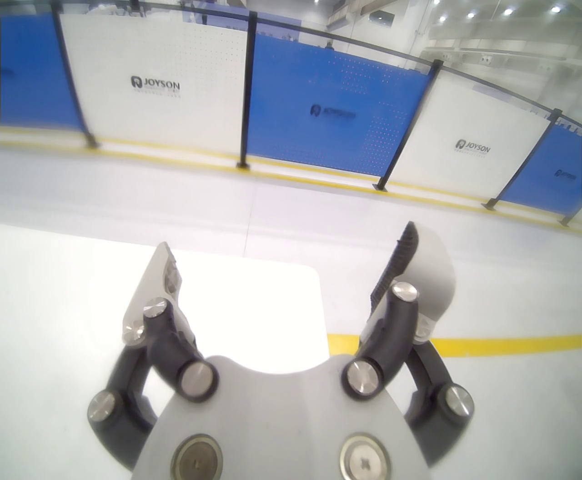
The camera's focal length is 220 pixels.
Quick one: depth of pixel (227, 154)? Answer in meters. about 2.006 meters
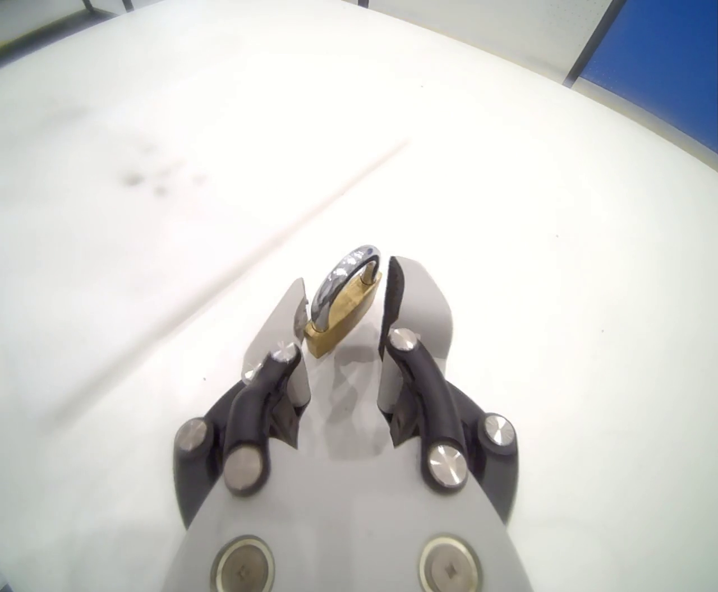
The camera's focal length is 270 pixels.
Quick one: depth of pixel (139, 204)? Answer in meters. about 0.179 meters
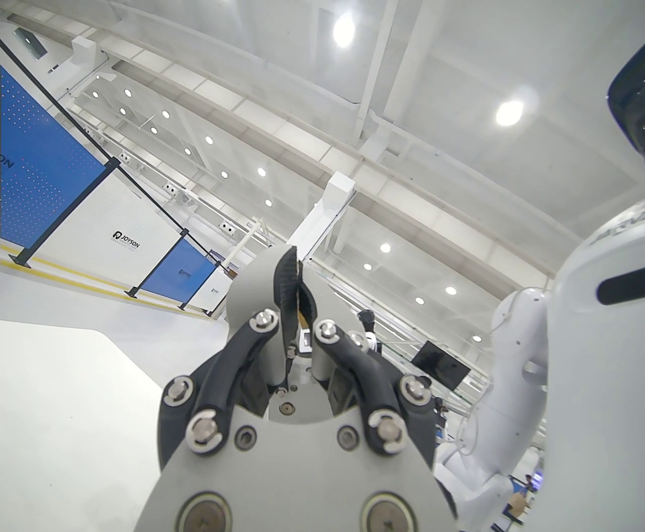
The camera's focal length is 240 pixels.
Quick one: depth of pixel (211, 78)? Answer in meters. about 4.438 meters
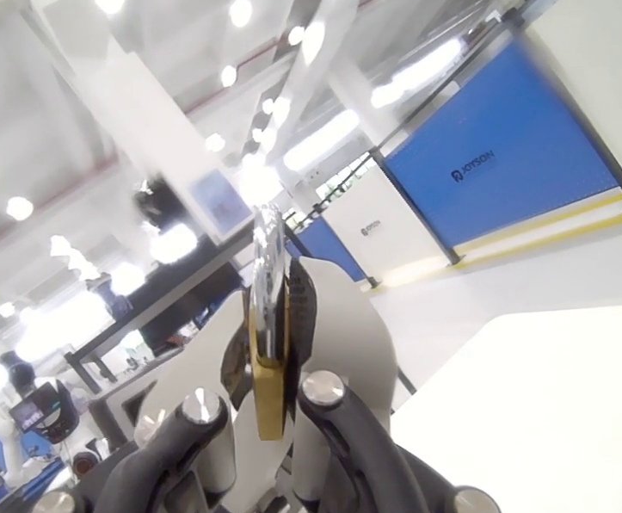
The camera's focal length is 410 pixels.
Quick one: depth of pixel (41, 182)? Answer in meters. about 4.687 meters
